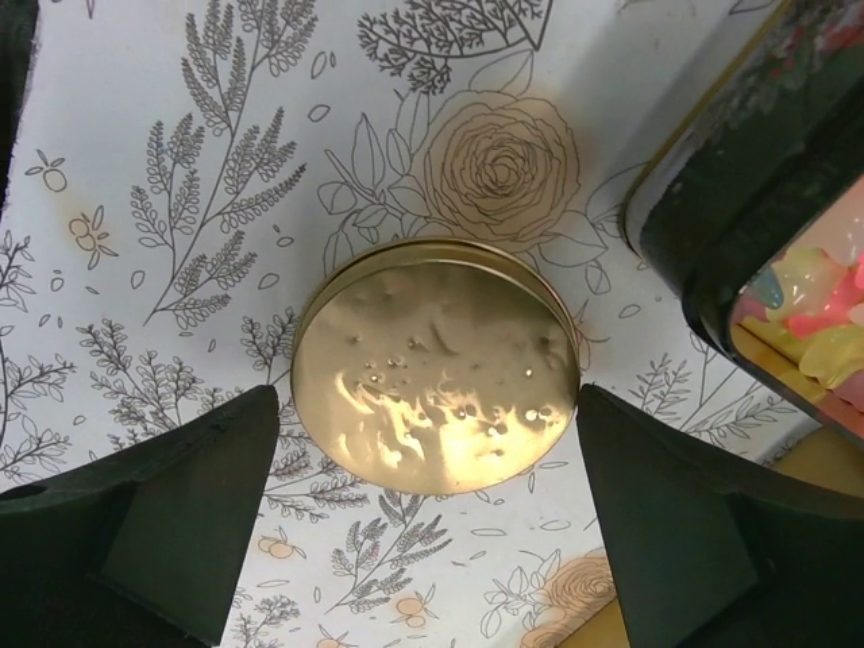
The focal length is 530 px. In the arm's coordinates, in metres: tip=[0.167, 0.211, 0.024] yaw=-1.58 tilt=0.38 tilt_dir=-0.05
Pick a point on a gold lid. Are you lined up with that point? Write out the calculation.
Gold lid: at (436, 363)
Where the gripper would land: (427, 398)
Error right in the picture ≈ 0.003 m
Error up in the picture ≈ 0.014 m
Picture right, in the arm's axes = (cos(yaw), sin(yaw)) = (cos(-1.58), sin(-1.58)) = (-0.009, -1.000)
Picture up, in the arm's axes = (-sin(yaw), cos(yaw)) = (1.000, -0.009)
Move = error right · picture right + error up · picture up = 0.003 · (-0.009, -1.000) + 0.014 · (1.000, -0.009) = (0.014, -0.003) m
New position = tip + move = (0.167, 0.211) + (0.014, -0.003) = (0.181, 0.208) m
Distance to move = √(0.014² + (-0.003)²) = 0.014 m
Lined up (within 0.02 m)? 0.014 < 0.02, so yes
